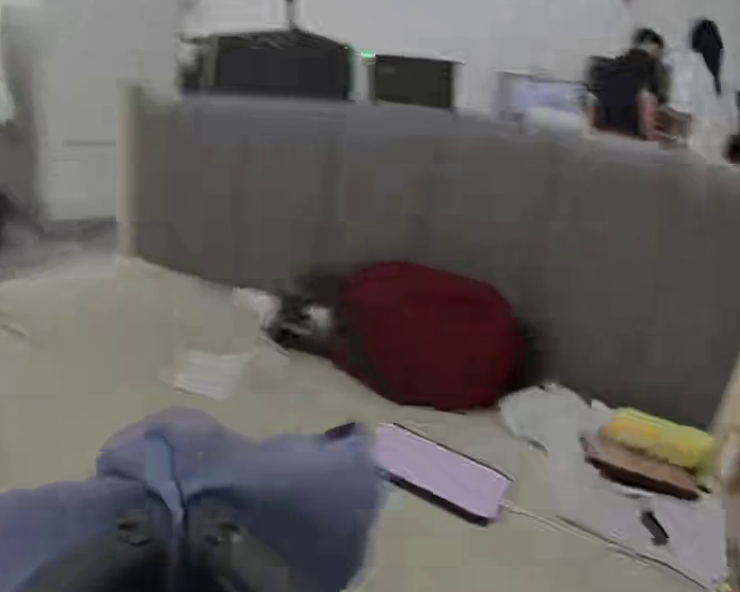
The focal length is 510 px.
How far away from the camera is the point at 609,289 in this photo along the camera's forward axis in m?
0.61

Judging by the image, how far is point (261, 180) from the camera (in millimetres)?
770

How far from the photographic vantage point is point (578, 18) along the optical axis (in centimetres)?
402.0

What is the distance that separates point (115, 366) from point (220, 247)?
0.32 metres

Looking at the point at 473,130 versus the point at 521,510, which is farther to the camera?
the point at 473,130

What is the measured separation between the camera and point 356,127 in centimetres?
69.6

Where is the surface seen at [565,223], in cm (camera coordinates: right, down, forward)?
(24.5, -8.3, 61.7)

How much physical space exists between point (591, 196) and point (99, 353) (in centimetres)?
64.6

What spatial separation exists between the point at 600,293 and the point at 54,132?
2925 mm

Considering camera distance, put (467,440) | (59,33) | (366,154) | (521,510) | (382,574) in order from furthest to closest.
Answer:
(59,33) > (366,154) > (467,440) > (521,510) > (382,574)

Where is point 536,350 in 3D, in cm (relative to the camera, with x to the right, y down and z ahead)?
(22.1, 6.9, 66.4)

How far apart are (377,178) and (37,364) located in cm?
51.2

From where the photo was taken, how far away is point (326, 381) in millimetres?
643

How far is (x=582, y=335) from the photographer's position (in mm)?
637

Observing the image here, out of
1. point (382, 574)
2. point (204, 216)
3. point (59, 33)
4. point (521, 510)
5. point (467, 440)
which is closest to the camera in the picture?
point (382, 574)

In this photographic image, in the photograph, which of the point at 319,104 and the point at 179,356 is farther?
the point at 319,104

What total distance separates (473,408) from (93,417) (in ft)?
1.46

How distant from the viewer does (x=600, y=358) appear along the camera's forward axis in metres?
0.63

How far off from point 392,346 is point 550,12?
463.9cm

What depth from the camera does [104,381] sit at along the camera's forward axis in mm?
538

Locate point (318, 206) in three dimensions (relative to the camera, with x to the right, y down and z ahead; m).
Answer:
(-0.072, -0.130, 0.744)

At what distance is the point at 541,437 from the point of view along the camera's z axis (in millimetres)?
573
